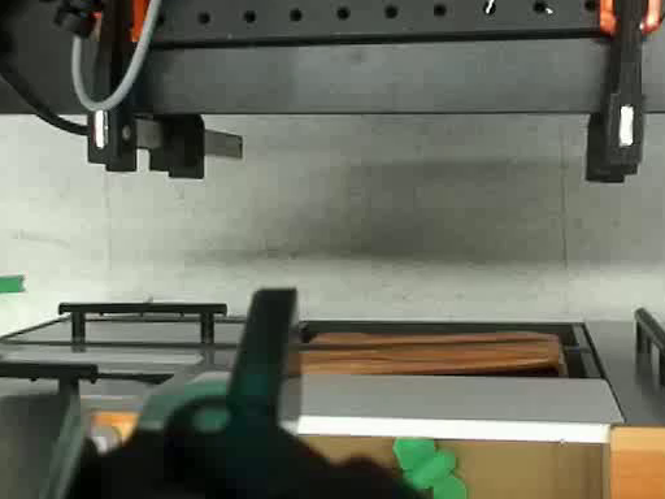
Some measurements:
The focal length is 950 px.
The sink at (x=457, y=404) lies at roughly 71.6 centimeters from the camera.
The spot at pixel (x=159, y=218) has a depth from the camera of 133.6 centimeters.
The spot at pixel (x=138, y=329) and the spot at pixel (x=159, y=218) sit about 19.7 centimeters from each other.
The camera sees the spot at pixel (x=451, y=165) at a depth of 123.2 centimeters.
